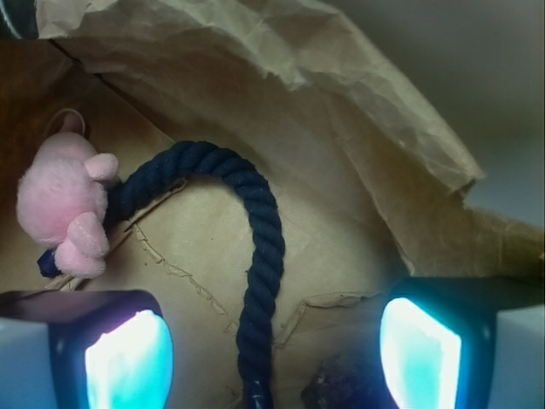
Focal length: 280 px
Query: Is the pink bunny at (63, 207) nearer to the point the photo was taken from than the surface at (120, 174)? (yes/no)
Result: Yes
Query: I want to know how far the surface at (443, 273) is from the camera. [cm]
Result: 8.8 centimeters
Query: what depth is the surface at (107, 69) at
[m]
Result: 0.160 meters
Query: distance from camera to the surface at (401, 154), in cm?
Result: 8.5 centimeters
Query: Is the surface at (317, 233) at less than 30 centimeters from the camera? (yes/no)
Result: Yes
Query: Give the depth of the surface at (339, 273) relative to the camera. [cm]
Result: 14.7 centimeters
